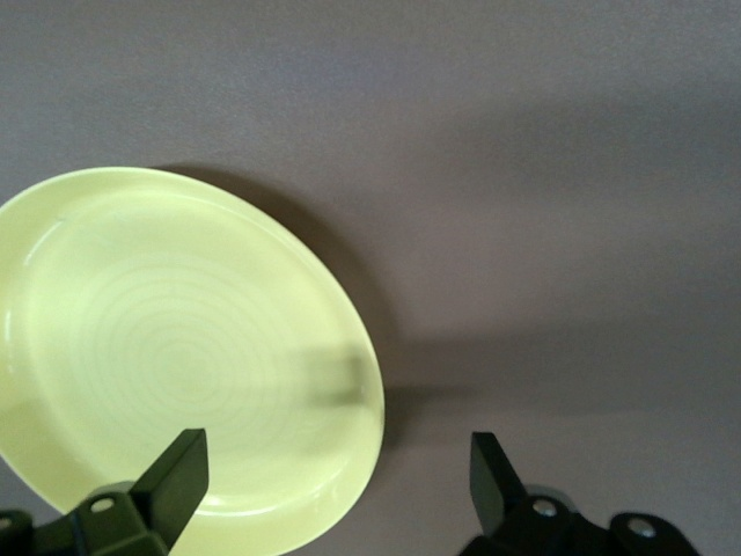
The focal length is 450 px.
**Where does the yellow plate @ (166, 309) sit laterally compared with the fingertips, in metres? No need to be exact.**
0.08 metres to the left

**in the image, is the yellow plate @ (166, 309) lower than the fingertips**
no

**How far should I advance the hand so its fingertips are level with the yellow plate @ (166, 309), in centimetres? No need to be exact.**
3 centimetres

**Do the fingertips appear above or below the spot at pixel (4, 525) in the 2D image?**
above

